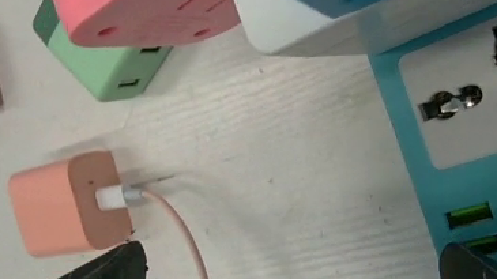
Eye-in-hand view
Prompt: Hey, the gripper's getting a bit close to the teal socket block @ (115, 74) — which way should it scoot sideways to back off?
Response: right

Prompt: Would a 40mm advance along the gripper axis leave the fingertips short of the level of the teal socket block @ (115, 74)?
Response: Yes.

